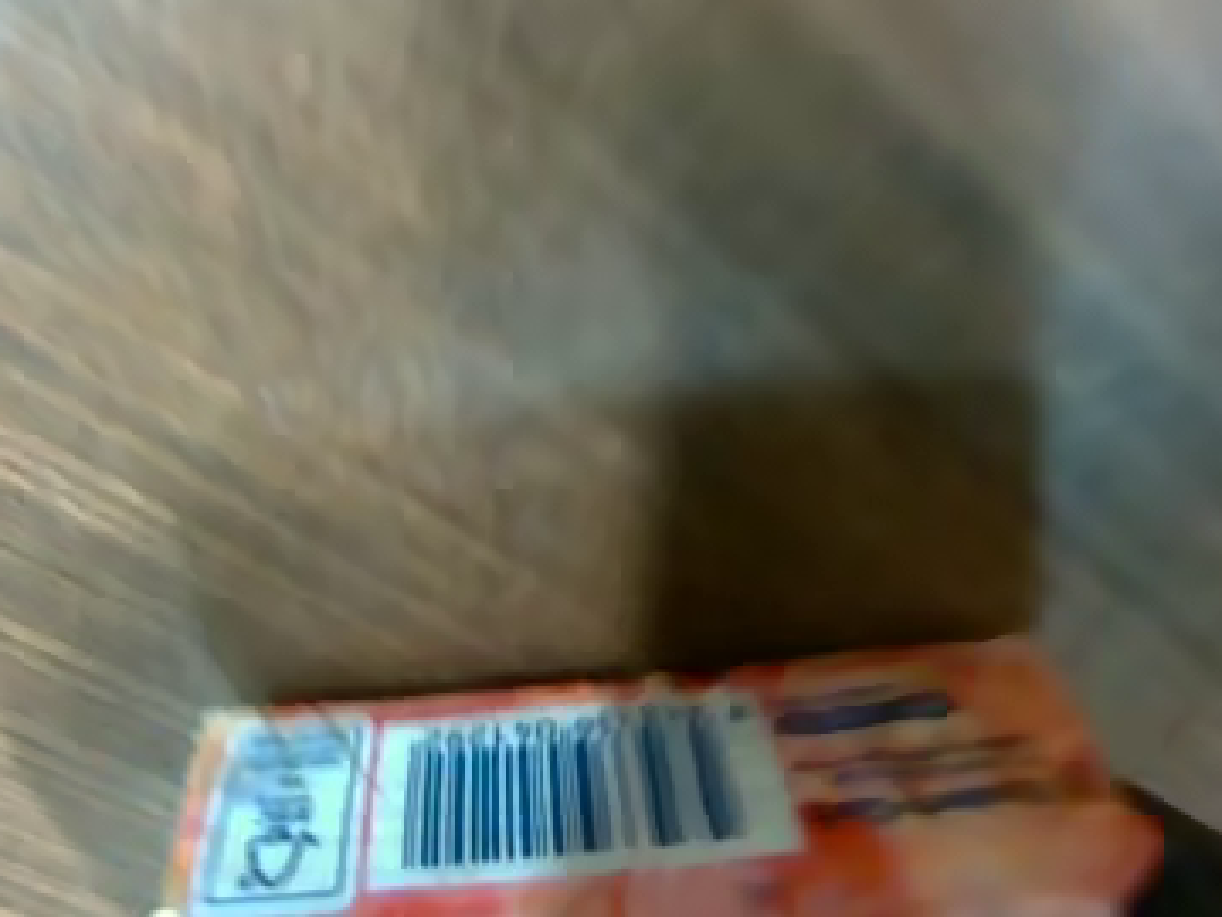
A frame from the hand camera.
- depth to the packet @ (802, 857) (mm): 80
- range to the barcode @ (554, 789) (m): 0.088
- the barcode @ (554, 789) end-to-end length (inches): 1.3
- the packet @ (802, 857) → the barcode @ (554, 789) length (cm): 2.0
